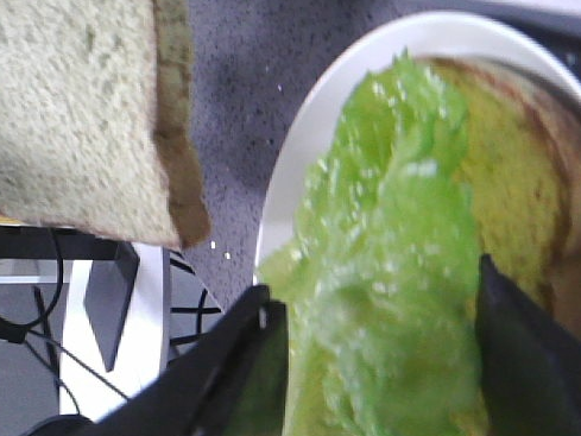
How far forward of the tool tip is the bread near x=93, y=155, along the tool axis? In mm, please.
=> ~108 mm.
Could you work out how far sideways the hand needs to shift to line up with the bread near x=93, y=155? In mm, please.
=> Left: 105 mm.
